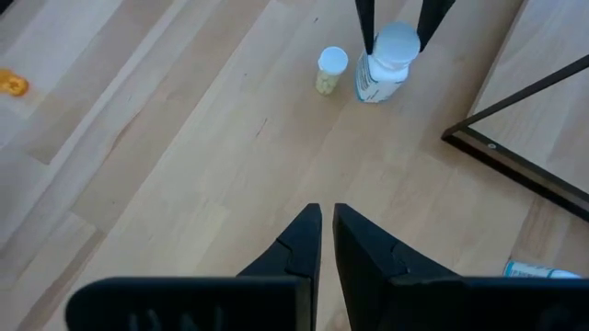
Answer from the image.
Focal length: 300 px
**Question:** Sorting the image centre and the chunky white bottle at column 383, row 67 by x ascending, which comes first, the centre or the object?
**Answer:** The centre

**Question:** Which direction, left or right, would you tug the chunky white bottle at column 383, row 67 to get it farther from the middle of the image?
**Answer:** Right

